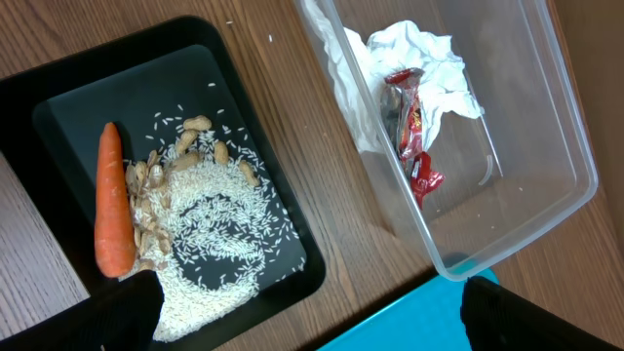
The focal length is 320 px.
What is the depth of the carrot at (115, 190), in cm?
28.2
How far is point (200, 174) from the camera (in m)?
0.304
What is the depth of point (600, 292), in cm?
44.5
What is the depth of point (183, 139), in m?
0.295
